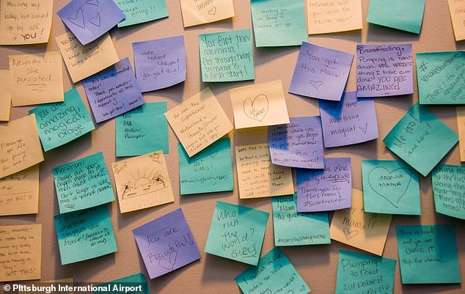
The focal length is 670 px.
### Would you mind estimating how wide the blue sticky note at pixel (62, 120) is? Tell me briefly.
The width of the blue sticky note at pixel (62, 120) is 8 cm.

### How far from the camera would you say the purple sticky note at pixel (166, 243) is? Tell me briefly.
The purple sticky note at pixel (166, 243) has a depth from the camera of 95 cm.

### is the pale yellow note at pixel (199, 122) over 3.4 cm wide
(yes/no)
yes

